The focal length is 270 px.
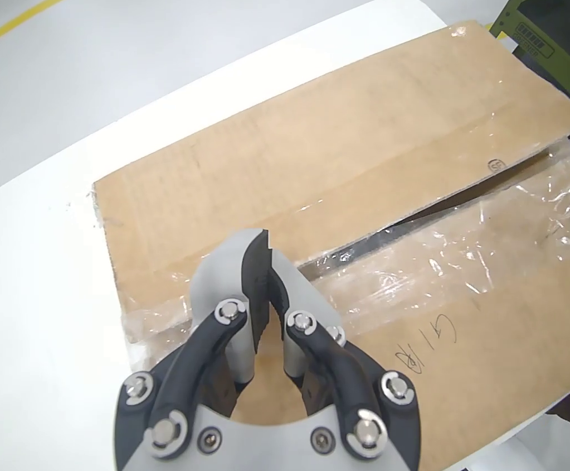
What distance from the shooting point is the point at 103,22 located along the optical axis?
1.258 metres

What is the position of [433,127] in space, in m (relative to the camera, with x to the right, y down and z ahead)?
(0.097, -0.071, 0.180)

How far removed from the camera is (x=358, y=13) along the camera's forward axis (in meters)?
0.429

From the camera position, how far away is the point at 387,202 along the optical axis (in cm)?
16.4

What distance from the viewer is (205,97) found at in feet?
1.277

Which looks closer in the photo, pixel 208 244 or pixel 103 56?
pixel 208 244

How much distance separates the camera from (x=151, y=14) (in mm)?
1267

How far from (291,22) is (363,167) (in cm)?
142.0

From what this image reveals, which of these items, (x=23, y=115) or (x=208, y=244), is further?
(x=23, y=115)

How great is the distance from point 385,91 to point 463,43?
0.079 metres

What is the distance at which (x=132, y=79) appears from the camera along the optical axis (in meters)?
1.155

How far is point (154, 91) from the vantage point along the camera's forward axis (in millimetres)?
1137

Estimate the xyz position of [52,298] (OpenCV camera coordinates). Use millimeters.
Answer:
(-302, 81, 311)

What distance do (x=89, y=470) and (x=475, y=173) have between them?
0.468 m

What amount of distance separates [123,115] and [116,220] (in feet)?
3.962

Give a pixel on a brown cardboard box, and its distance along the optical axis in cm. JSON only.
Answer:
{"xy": [313, 150], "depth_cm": 18.0}

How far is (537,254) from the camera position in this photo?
149 mm

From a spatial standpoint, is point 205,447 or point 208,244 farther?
point 208,244
